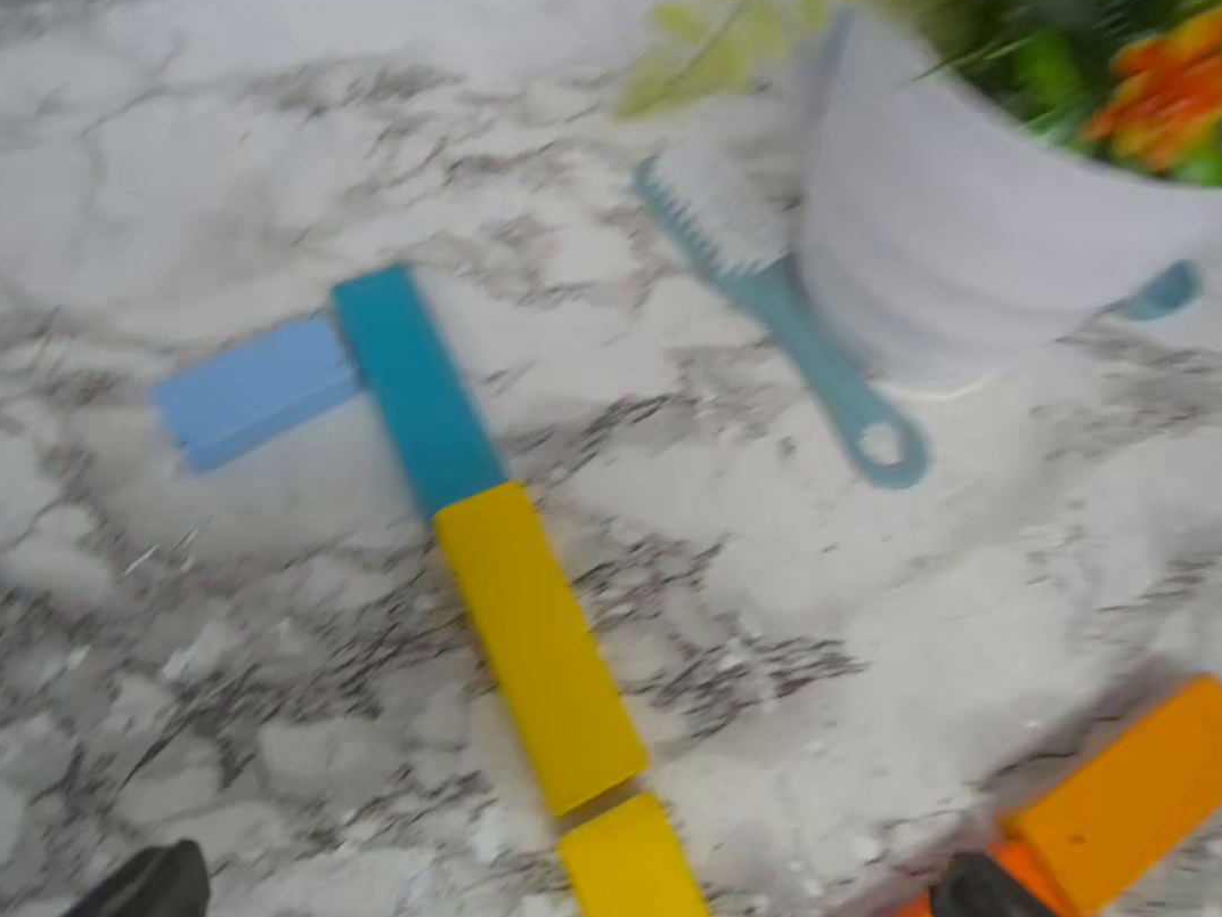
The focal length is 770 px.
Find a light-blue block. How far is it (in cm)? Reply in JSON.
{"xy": [254, 388], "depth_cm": 25.0}
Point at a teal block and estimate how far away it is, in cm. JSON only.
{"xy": [416, 388], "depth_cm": 25.6}
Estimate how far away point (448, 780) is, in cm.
22.0
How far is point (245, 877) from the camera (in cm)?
20.5
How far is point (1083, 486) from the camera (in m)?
0.286
